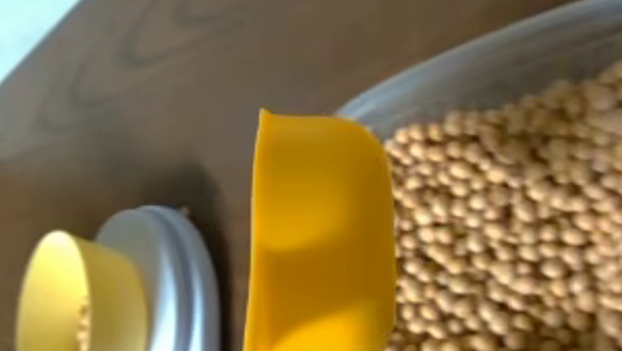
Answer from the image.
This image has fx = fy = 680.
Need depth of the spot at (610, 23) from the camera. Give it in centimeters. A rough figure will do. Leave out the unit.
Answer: 19
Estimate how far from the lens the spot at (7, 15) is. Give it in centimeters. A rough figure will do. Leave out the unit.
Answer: 70
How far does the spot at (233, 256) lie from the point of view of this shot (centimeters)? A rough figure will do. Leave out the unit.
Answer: 42
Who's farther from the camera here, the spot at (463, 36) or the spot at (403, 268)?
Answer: spot at (463, 36)
